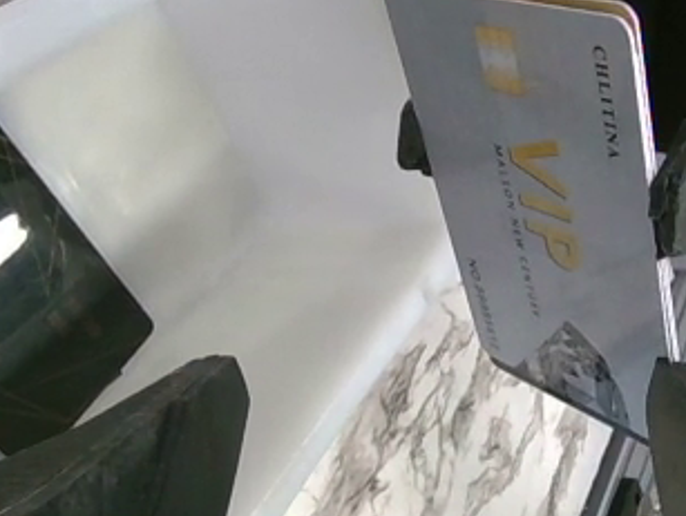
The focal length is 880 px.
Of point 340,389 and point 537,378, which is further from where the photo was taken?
point 340,389

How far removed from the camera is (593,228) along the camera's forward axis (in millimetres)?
138

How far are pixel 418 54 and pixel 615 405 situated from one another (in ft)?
0.24

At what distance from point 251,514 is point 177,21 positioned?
15.8 cm

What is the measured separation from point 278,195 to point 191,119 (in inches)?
1.68

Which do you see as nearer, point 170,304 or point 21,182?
point 21,182

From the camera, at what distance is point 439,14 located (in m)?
0.14

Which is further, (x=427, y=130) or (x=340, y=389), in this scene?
(x=340, y=389)

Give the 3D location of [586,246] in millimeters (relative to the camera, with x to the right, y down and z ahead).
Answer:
(40, -2, 141)

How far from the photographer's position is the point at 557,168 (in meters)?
0.14

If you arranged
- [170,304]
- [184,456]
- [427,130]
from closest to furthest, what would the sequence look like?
[184,456], [427,130], [170,304]

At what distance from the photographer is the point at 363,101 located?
26.1cm

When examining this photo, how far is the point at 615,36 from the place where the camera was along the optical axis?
0.12 meters

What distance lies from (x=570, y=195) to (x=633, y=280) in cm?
1.7

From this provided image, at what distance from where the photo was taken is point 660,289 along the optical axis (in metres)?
0.13

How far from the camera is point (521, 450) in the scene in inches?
18.51

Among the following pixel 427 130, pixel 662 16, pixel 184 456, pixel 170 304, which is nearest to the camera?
pixel 184 456

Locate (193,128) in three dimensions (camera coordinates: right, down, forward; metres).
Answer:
(-0.046, -0.041, 0.288)

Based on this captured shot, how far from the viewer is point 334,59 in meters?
0.26

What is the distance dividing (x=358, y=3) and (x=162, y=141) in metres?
0.08

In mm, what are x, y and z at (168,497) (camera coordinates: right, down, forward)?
(-22, 31, 118)

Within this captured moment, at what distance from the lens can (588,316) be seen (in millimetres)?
150

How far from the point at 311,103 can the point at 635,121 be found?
6.52 inches
